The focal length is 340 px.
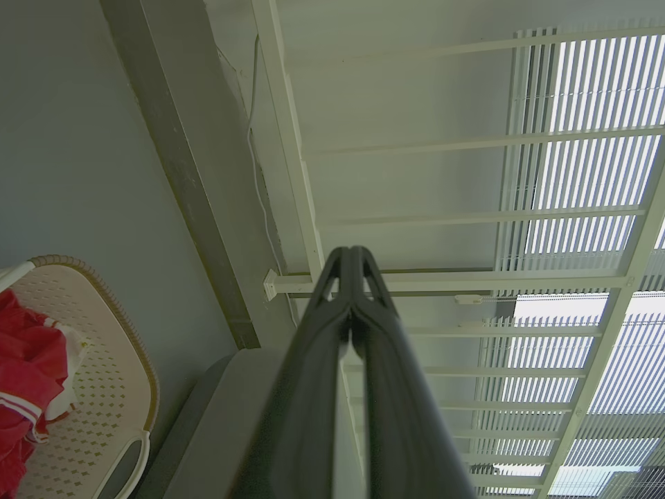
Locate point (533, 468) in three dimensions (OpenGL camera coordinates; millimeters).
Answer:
(879, -965, -1457)

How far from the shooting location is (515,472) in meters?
1.478

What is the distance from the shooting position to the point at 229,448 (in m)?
0.578

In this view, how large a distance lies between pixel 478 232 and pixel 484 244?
5.0 cm

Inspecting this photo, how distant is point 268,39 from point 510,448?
1709 millimetres

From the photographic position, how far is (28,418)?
36.1cm

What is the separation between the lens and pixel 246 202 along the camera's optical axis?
0.931 m

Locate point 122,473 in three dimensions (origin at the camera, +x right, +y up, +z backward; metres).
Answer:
(-0.339, -0.362, -0.540)

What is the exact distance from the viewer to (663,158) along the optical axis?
703mm

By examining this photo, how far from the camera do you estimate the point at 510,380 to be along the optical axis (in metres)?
1.213

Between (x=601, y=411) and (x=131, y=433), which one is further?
(x=601, y=411)

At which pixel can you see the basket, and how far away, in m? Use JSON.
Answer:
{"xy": [102, 388], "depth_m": 0.473}

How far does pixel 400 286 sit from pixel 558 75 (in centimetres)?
65.2

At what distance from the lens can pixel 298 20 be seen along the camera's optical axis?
80.9cm

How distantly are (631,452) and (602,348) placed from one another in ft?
3.128

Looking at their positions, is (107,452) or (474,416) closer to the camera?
(107,452)

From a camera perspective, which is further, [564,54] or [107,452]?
[564,54]

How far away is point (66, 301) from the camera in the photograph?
405 millimetres

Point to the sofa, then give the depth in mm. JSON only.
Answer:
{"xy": [206, 430], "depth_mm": 615}
